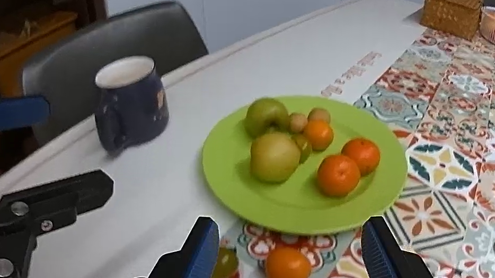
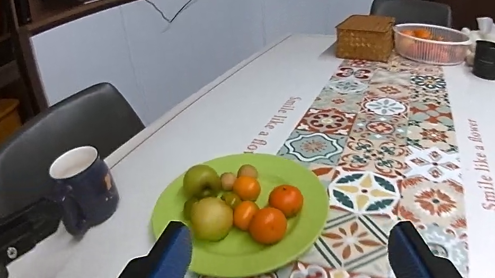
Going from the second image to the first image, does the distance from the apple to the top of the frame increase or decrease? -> decrease
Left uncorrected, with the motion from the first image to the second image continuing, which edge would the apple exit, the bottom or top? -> bottom
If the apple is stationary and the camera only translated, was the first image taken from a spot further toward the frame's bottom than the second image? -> yes
